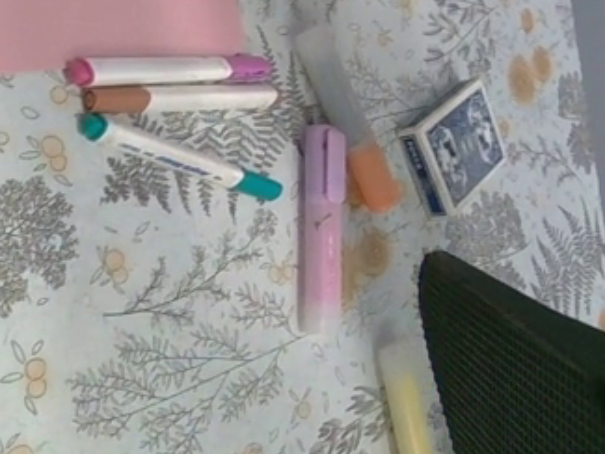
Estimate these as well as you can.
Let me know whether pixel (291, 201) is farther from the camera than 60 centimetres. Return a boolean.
False
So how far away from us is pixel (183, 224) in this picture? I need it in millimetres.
397
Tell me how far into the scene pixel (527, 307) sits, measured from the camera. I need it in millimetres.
116
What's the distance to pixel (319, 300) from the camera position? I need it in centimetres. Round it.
45
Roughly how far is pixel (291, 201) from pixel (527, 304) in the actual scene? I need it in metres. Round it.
0.34
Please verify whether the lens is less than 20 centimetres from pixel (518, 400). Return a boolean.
True
